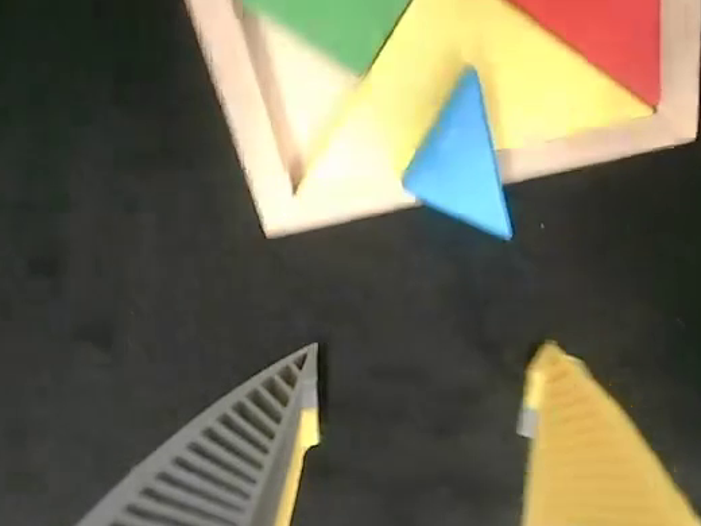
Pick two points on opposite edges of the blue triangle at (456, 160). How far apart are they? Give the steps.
Physical size: about 2.4 cm
Opposite edges: (404, 172), (495, 152)
Size in pixels = sqrt((495 - 404)^2 + (172 - 152)^2) = 93 px
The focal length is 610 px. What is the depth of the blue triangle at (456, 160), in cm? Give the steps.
Depth = focal length * physical size / size in pixels = 610 * 2.4 / 93 = 15.7 cm
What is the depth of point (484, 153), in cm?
15.1
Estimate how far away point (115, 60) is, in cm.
15.7
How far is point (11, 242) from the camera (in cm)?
18.0
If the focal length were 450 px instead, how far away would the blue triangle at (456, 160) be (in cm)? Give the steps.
Depth = focal length * physical size / size in pixels = 450 * 2.4 / 93 = 11.6 cm
